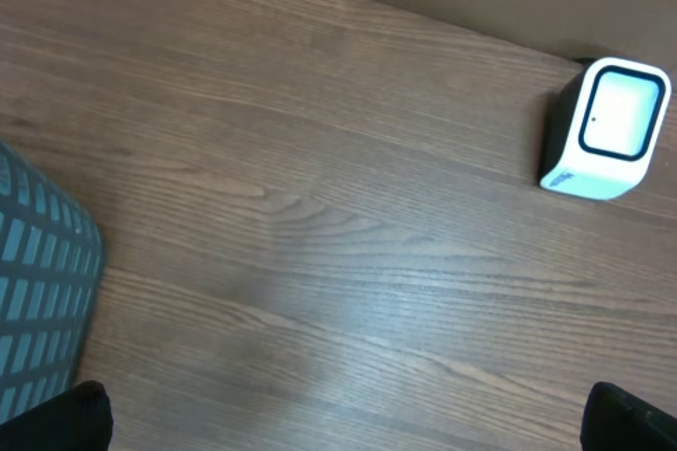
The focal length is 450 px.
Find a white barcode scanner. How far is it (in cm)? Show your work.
Position in the image: (609, 107)
Opposite edges: (581, 195), (623, 60)
Apparent size = √((623 - 581)² + (195 - 60)²) = 141 px
Real size ≈ 13.6 cm
Distance from the camera = focal length × real size / apparent size = 450 × 13.6 / 141 = 43.4 cm
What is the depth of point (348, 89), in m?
0.503
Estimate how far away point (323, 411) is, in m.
0.448
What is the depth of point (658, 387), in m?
0.480
